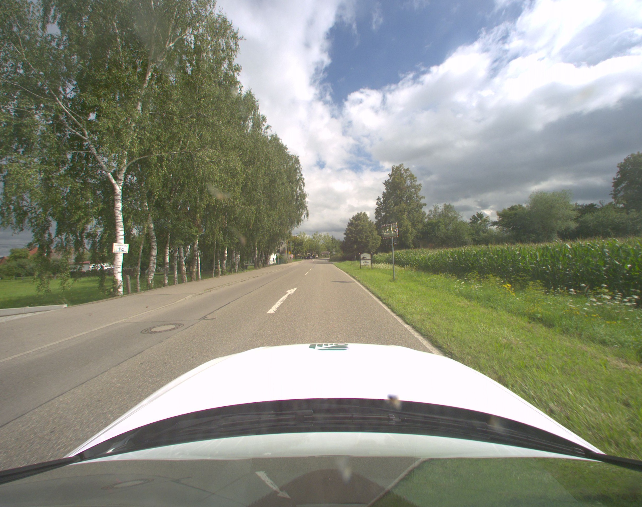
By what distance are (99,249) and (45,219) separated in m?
3.11

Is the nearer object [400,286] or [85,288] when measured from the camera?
[400,286]

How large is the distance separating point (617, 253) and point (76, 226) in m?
19.1

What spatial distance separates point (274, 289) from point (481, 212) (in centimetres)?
6774

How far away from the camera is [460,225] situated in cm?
5310

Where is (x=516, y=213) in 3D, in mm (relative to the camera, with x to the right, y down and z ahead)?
(43488, -8725, 54748)

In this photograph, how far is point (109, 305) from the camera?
7627mm

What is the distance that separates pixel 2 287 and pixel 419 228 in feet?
250

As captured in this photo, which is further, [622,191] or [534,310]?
[622,191]

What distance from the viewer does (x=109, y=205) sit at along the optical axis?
32.0 ft

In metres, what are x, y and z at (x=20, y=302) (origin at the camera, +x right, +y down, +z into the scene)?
(-22.58, 3.67, 17.77)

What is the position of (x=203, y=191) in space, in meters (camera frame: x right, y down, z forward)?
(-5.07, -2.49, 10.01)

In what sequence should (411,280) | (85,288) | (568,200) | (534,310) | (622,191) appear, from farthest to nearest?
(622,191)
(568,200)
(85,288)
(411,280)
(534,310)

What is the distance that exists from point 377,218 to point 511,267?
51661 millimetres

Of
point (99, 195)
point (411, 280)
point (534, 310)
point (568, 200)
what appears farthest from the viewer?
point (568, 200)

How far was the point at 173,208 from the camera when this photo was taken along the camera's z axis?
11729 mm

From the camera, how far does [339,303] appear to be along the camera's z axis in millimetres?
7286

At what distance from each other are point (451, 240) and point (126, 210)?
5826cm

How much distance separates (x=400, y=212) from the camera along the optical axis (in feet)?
193

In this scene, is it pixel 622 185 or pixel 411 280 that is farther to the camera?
pixel 622 185

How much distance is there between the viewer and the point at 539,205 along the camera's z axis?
47.8 metres

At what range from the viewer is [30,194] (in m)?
8.04

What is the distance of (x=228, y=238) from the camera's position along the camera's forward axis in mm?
19090
